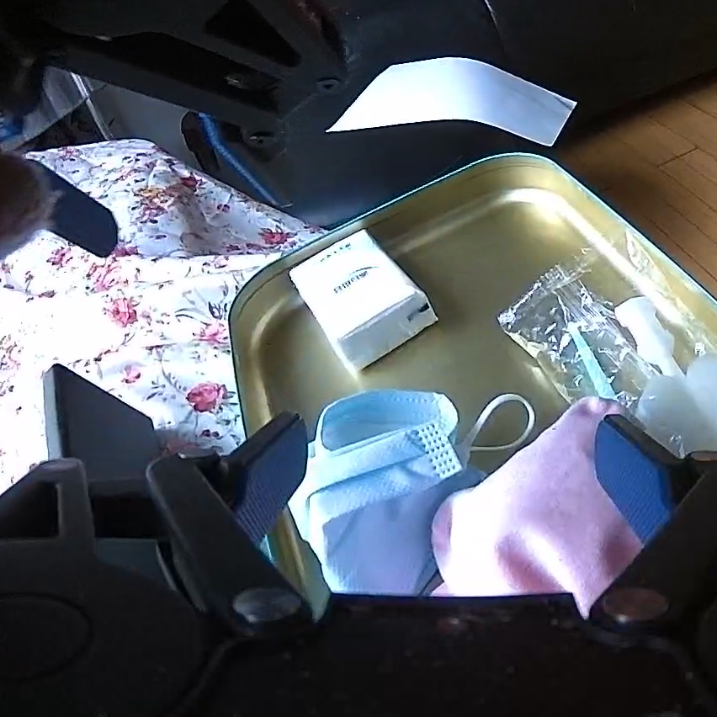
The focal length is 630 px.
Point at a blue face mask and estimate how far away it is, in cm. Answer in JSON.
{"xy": [385, 459], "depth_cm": 20.6}
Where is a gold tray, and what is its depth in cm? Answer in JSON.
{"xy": [478, 235], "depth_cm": 35.8}
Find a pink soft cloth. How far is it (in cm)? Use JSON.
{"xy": [539, 527], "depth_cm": 17.2}
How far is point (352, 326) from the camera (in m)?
0.296
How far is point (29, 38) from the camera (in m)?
0.100
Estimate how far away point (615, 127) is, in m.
1.084
